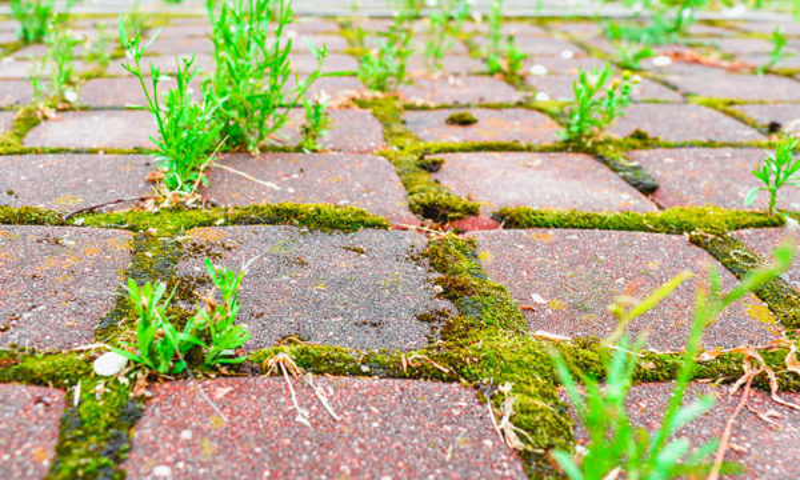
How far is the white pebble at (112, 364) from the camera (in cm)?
66.6
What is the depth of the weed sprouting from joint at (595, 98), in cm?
100.7
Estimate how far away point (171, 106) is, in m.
0.848
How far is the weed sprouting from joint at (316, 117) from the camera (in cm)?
97.2
